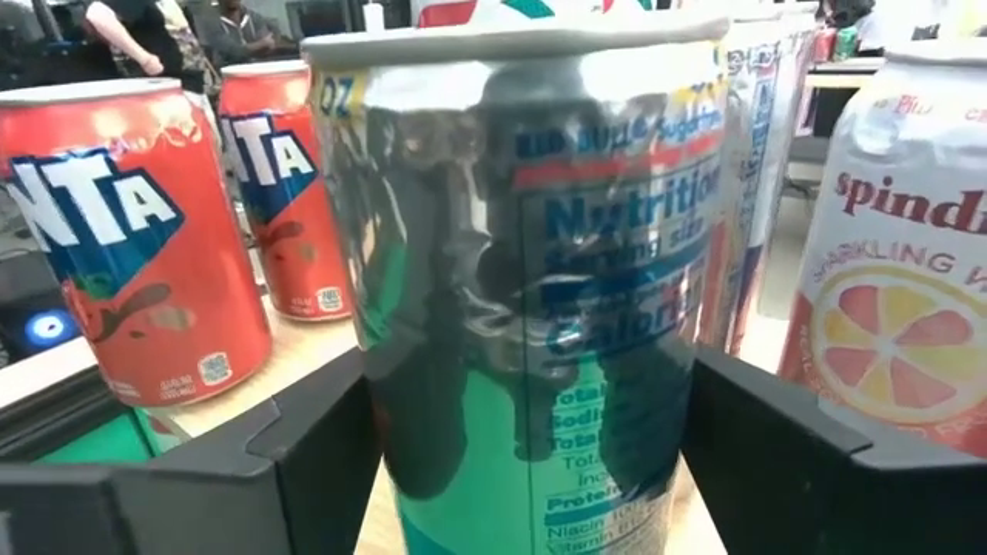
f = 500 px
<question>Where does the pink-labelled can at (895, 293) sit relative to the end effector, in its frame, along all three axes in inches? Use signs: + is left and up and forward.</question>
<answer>[-3.3, 0.4, 0.5]</answer>
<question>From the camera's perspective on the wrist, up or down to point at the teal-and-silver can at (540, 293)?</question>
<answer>up</answer>
